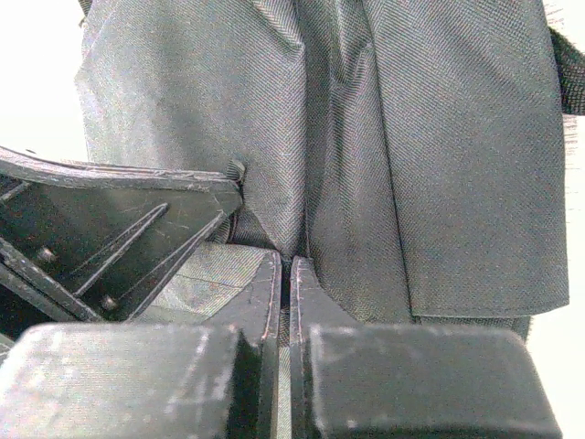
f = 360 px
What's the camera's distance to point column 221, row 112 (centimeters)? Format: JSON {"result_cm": 18.0}
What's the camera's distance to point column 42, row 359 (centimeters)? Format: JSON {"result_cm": 3.2}
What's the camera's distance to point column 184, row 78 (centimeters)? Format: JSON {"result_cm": 19.4}
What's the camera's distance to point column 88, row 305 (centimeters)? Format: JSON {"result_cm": 13.0}
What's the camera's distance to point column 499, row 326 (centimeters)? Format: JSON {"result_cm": 14.3}
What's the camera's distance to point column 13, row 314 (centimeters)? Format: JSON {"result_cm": 11.3}
